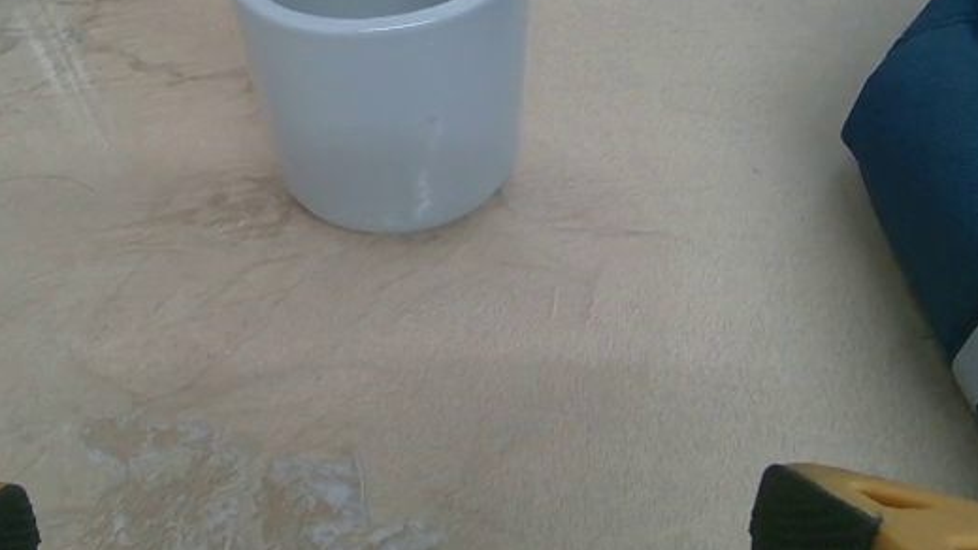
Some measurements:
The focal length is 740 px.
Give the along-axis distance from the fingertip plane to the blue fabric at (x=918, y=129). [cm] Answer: 10 cm or so.
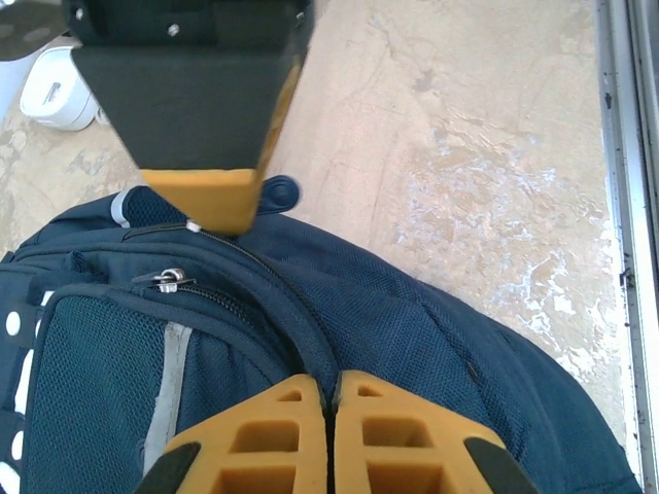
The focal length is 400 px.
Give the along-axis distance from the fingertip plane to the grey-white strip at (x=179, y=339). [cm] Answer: 2 cm or so.
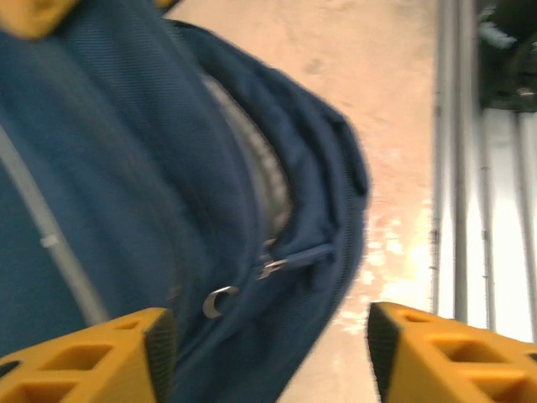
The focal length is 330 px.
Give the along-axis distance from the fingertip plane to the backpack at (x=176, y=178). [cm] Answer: 7 cm or so.
